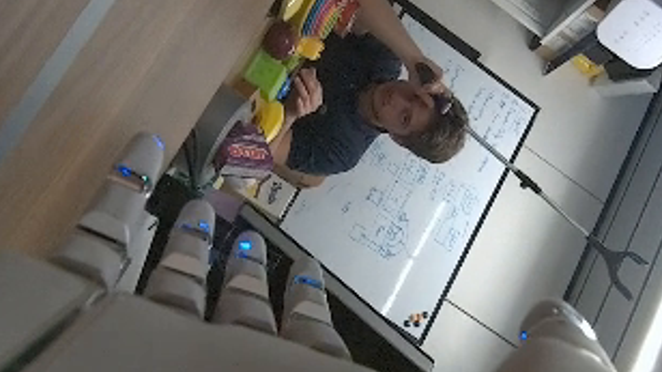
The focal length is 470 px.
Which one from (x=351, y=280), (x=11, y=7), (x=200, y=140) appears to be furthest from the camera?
(x=351, y=280)

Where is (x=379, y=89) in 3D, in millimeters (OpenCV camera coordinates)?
(140, -248, 1350)

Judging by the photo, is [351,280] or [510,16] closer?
[351,280]

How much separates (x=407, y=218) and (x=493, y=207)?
56.8 cm

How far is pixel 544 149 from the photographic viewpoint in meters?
2.61

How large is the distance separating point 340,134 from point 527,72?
1.74 metres

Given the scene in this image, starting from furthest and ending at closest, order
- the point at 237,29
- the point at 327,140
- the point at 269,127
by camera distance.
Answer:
the point at 327,140
the point at 269,127
the point at 237,29

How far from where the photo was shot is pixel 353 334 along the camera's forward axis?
704 mm

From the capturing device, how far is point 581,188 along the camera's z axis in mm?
2581

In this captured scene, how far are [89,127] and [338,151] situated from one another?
1.13m

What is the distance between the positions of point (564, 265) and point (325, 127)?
1.56m

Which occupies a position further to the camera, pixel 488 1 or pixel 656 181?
pixel 488 1

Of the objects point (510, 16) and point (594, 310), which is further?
point (510, 16)

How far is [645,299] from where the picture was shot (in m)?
1.84

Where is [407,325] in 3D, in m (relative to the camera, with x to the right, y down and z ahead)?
(0.319, 0.536, 1.922)

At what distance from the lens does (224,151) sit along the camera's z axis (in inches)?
26.96

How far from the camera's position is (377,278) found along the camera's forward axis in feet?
6.38

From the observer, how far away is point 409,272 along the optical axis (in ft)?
6.47

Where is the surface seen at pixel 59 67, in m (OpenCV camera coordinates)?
(-0.142, -0.056, 0.260)

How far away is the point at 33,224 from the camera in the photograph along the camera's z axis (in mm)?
322

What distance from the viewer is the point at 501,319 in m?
2.21

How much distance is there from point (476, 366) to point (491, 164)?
872 millimetres

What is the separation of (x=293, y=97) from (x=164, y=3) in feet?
2.50
